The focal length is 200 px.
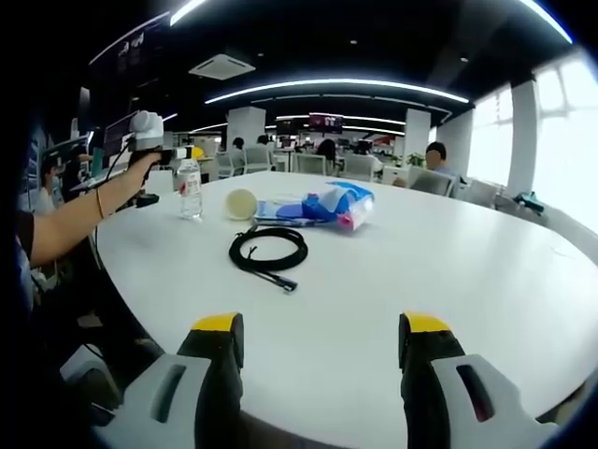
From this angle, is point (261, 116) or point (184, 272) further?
point (261, 116)

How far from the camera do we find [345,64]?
2.73 metres

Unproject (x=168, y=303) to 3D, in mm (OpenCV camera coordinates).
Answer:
(-172, 91, 175)

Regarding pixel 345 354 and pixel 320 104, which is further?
pixel 320 104

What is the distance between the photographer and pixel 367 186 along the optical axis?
980 mm

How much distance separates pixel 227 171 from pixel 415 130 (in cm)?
465.7

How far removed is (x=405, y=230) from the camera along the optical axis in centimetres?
43.5

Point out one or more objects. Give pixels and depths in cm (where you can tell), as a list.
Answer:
- pale round ball [241,204]: 43.7 cm
- cable [269,253]
- tissue pack [322,208]: 41.9 cm
- table [448,271]: 27.0 cm

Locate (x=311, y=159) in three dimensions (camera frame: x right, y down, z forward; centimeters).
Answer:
(-1.0, -99.9, 279.1)

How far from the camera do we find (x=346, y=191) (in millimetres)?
405

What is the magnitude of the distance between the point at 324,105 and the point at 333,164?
9.903 ft

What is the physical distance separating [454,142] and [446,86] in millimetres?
1407

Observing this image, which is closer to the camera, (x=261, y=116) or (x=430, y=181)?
(x=430, y=181)

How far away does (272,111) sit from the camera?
5.03 metres

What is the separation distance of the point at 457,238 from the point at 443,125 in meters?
5.54

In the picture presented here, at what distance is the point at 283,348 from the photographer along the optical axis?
15.2cm

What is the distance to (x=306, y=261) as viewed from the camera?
0.29m

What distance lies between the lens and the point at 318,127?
4.24 m
